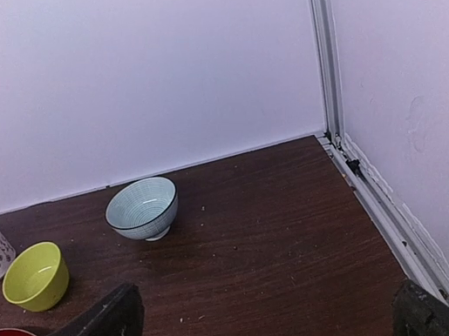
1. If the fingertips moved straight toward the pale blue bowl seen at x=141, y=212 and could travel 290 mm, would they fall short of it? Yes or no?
Yes.
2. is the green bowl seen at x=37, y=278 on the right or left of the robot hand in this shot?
Left.
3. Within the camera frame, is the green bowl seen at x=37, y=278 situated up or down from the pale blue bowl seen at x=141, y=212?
Down.
